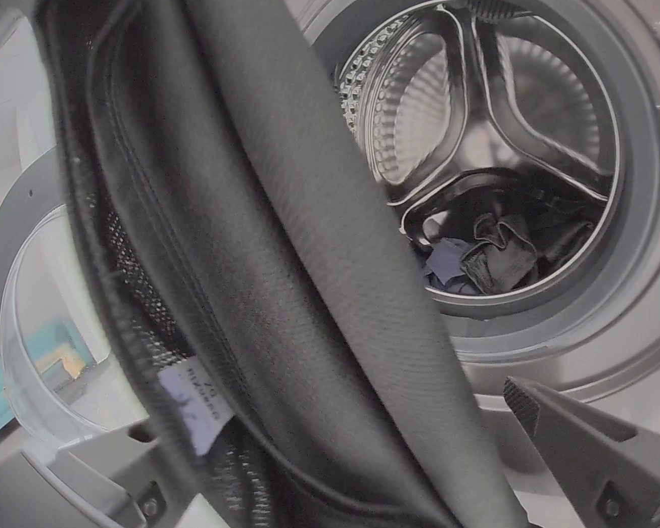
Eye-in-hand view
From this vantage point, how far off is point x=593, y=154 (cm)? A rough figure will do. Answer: 24 cm
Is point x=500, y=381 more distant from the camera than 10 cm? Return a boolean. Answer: true
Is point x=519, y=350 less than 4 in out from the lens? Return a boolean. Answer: false
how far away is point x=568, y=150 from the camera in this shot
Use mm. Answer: 263 mm
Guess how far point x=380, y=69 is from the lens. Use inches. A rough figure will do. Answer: 16 in
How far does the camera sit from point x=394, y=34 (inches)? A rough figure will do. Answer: 14 in
